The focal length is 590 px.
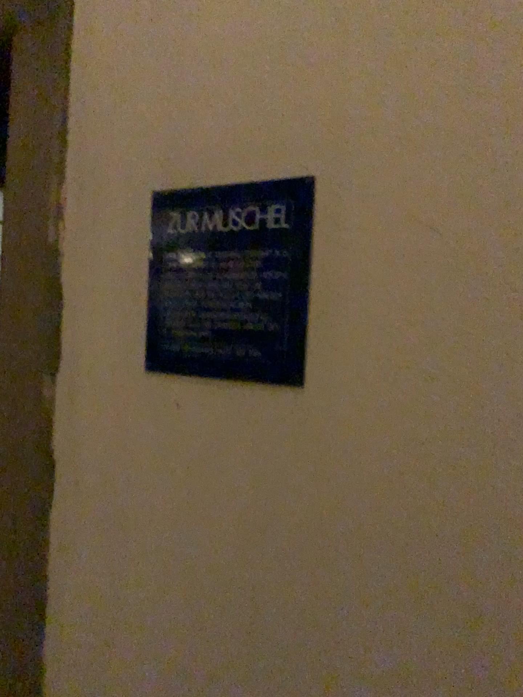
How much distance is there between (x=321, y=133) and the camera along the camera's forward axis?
77cm

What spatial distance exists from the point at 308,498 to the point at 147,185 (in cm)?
53

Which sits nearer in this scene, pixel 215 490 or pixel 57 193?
pixel 215 490

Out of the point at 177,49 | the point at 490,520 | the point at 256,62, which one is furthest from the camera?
the point at 177,49

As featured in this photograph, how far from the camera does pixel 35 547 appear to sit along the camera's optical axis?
3.58 ft

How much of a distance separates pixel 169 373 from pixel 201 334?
86 millimetres

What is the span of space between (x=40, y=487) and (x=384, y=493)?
2.12ft

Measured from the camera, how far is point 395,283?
717 millimetres

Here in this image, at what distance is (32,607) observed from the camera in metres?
1.08

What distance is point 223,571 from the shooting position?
83cm

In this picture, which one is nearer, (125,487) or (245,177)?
(245,177)

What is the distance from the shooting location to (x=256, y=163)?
817 millimetres

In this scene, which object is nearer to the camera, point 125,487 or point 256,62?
point 256,62

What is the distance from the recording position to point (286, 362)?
2.59 ft

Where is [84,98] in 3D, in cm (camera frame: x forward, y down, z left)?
(99, -41, 30)

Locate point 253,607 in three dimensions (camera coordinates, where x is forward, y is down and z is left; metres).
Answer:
(0.81, 0.37, 0.01)

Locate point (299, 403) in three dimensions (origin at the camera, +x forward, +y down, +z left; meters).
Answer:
(0.78, 0.08, -0.05)

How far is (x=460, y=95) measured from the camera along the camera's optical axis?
680mm

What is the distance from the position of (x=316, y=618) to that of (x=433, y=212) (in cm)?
53

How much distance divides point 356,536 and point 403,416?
16cm

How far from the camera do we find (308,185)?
0.78m

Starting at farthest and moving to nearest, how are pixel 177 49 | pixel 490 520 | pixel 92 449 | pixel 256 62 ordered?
pixel 92 449 > pixel 177 49 > pixel 256 62 > pixel 490 520

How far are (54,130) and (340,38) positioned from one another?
57 cm
